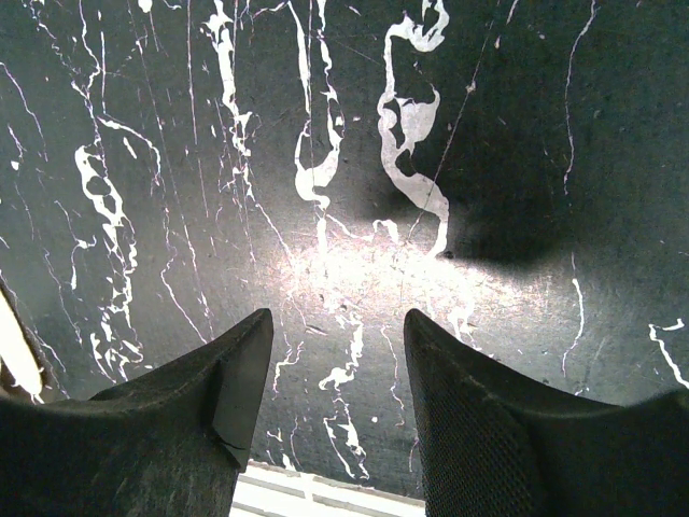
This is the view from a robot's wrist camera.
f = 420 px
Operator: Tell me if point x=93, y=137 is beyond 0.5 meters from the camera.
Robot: no
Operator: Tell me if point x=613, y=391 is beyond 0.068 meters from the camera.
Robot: yes
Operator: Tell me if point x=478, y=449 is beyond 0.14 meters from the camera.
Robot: no
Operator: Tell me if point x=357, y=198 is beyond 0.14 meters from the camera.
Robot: yes
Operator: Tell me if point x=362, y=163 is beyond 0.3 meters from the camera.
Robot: no
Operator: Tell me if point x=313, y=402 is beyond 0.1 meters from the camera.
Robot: yes
